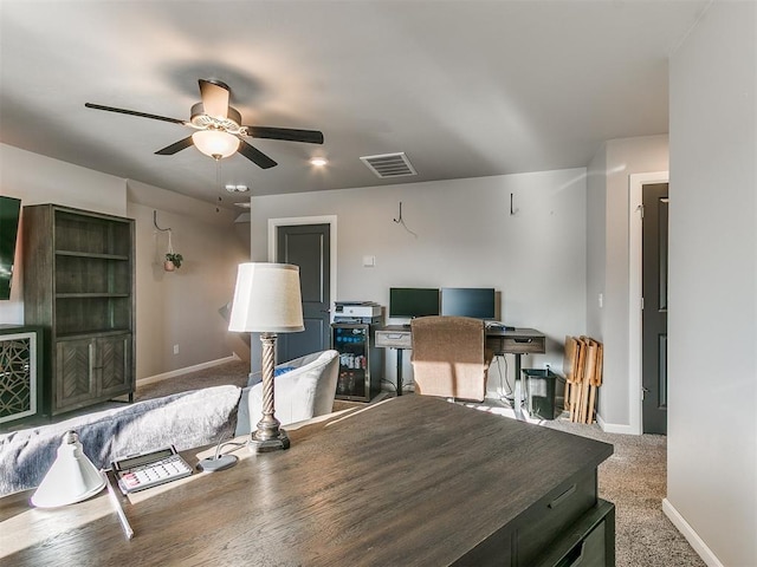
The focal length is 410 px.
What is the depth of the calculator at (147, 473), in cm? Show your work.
Edge pixels: (117, 485), (189, 463)
True size ≈ 18.2 cm
Size in the image = √((189 − 117)² + (485 − 463)²) = 75 px
Distance = focal length × true size ÷ size in the image = 410 × 18.2 ÷ 75 = 99.5 cm
